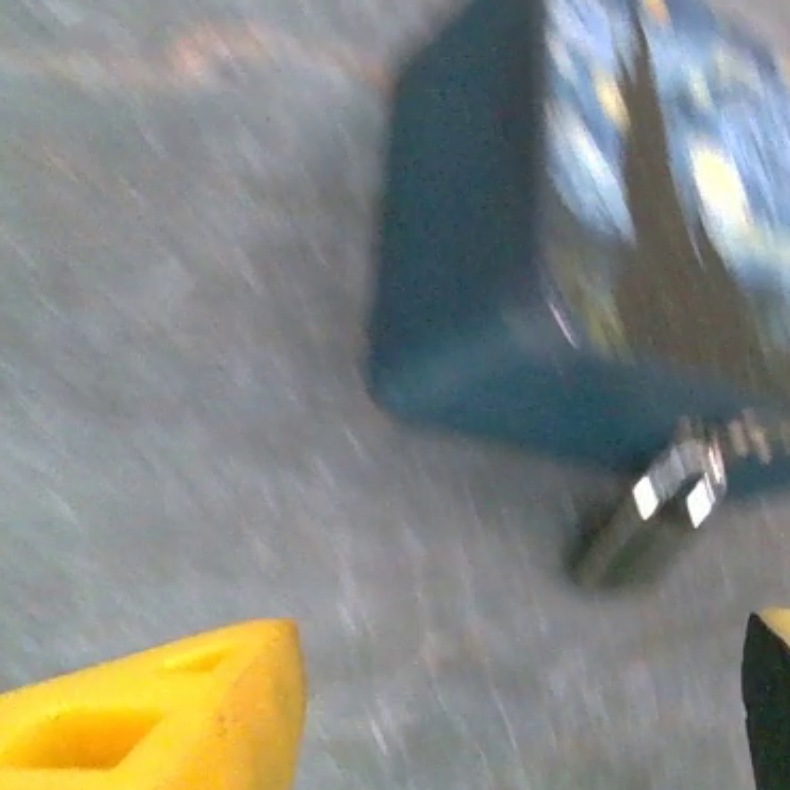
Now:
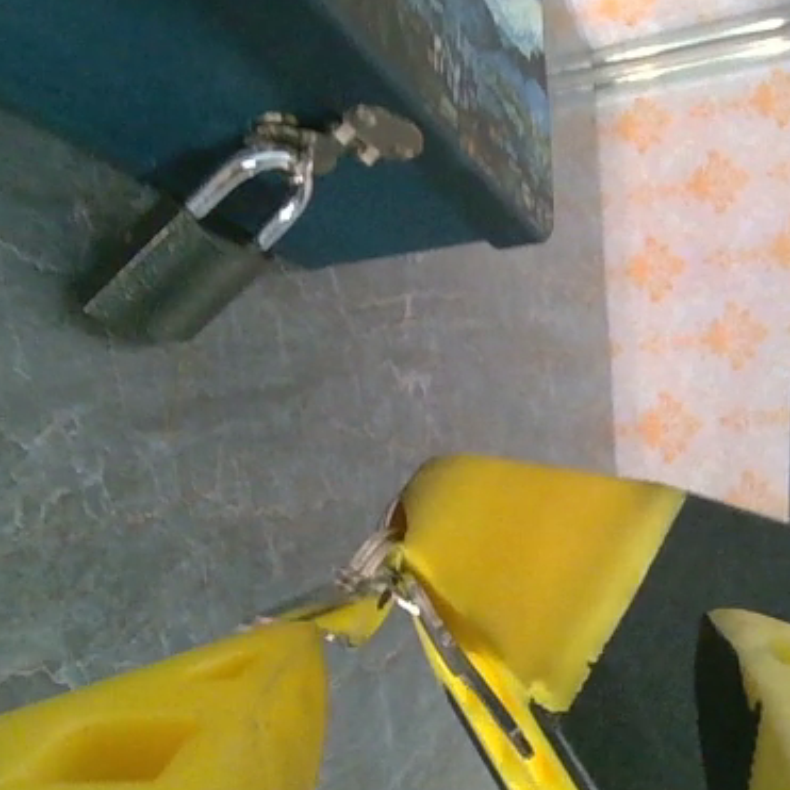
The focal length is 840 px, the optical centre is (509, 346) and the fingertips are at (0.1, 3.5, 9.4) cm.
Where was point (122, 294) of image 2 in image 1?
[601, 567]
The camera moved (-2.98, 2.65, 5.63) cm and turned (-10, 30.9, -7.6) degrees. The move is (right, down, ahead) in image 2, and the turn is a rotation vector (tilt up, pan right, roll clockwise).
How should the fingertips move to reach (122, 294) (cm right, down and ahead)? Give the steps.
Match in image 1: (601, 567)
Lens distortion: small
Corrected for the turn = (601, 567) rotated by (10, -30.9, 7.6) degrees = (105, 405)
Parallax in y = 405 - 294 = 111 px
Pixels from centre = 405 - 346 = 59 px
Depth = (focal length * move down - pixels from centre * move ahead) / parallax = (840 * 2.65 - 59 * 5.63) / 111 = (2226 - 332.17) / 111 = 1893.83 / 111 = 17.1 cm
Right of the camera = (x - centre x) * depth / focal length = (122 - 509) * 17.1 / 840 = -7.9 cm
Down from the camera = (y - centre y) * depth / focal length = (294 - 346) * 17.1 / 840 = -1.1 cm
Offset = (right, down, depth) - fingertips = (-7.9, -1.1, 17.1) - (0.1, 3.5, 9.4) = (-8.0, -4.6, 7.7) cm
Between the fingers? no
